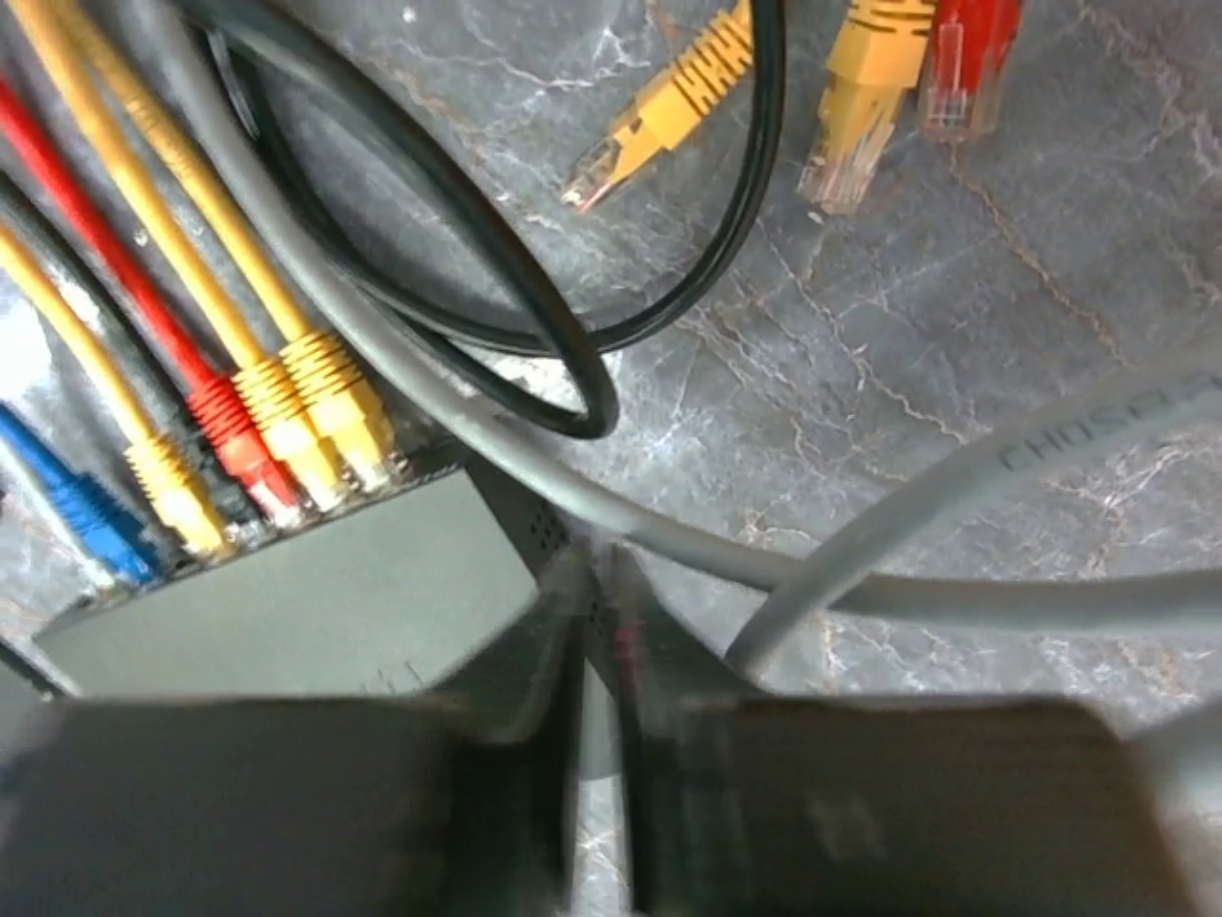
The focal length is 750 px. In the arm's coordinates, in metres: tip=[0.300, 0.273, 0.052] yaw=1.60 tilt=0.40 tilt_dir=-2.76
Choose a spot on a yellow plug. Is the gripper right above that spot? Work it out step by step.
Yellow plug: at (875, 56)
Where the gripper would land: (622, 469)
Gap right in the image ≈ 0.044 m
Gap up in the image ≈ 0.090 m
Image right, in the arm's axes = (cos(yaw), sin(yaw)) = (cos(1.60), sin(1.60)) = (-0.029, 1.000)
Image up, in the arm's axes = (-sin(yaw), cos(yaw)) = (-1.000, -0.029)
Move = gap right · image right + gap up · image up = 0.044 · (-0.029, 1.000) + 0.090 · (-1.000, -0.029) = (-0.091, 0.041) m
Goal = tip + move = (0.300, 0.273) + (-0.091, 0.041) = (0.209, 0.314) m
Distance to move = √((-0.091)² + 0.041²) = 0.100 m
Lined up (within 0.02 m)? 0.100 ≥ 0.02, so no
